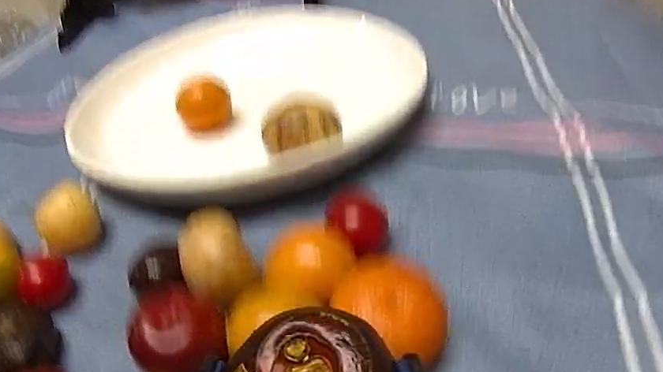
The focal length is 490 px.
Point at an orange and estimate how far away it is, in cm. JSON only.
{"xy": [392, 295], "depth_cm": 16.9}
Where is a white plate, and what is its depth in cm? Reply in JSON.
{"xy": [129, 138], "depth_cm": 32.9}
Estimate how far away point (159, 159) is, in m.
0.304
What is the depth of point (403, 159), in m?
0.277
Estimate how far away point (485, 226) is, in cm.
23.2
